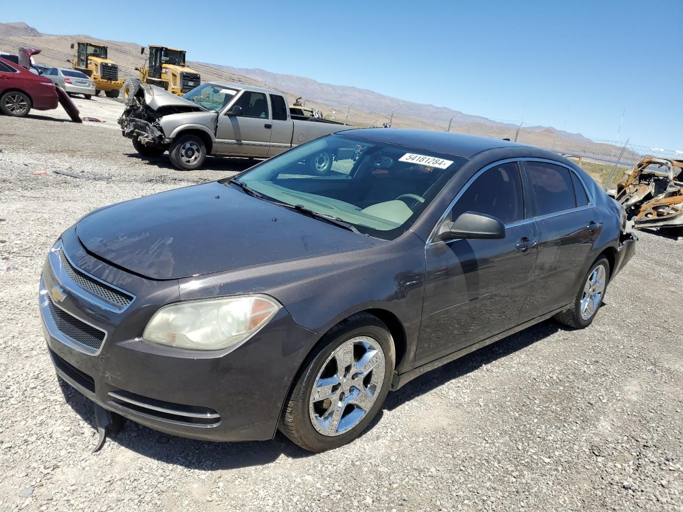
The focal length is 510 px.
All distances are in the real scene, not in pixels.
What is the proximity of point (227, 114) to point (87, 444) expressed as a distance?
9378 millimetres

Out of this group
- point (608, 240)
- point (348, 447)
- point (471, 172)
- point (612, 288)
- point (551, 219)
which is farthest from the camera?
point (612, 288)

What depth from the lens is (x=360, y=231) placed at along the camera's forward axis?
119 inches

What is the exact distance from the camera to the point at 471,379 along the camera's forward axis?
153 inches

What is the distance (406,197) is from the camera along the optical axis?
331 centimetres

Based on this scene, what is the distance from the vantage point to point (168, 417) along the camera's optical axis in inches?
90.7

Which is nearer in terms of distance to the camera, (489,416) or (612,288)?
(489,416)

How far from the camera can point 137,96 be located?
430 inches

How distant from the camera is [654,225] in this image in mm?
11789

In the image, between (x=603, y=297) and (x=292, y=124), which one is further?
(x=292, y=124)

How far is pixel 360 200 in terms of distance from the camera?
3.43 metres

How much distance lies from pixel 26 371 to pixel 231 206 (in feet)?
5.21

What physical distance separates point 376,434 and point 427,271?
102 centimetres

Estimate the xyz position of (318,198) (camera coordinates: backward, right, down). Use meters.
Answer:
(-3.47, -0.16, -0.40)

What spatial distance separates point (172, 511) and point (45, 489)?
1.89 feet

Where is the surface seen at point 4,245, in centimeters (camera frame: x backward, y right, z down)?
(-504, -335, -10)

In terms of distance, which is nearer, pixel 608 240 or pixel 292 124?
pixel 608 240

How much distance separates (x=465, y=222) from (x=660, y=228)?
38.3 feet

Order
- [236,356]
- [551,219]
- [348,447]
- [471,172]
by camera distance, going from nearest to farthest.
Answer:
[236,356] → [348,447] → [471,172] → [551,219]

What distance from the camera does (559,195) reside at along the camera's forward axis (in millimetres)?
4262

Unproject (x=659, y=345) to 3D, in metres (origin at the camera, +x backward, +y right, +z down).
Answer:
(-5.12, 3.21, 0.90)

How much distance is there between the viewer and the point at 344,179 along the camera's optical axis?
147 inches

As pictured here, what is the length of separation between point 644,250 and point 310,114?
37.5 ft
